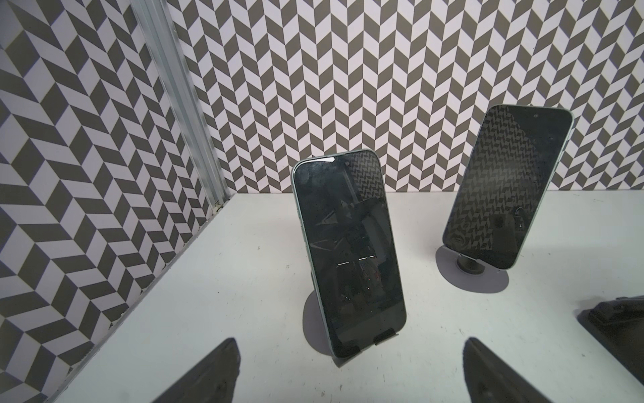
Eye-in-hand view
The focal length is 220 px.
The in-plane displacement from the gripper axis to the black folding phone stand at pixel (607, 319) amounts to 25 centimetres to the right and 9 centimetres down.
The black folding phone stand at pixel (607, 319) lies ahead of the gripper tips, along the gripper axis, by 9 centimetres.
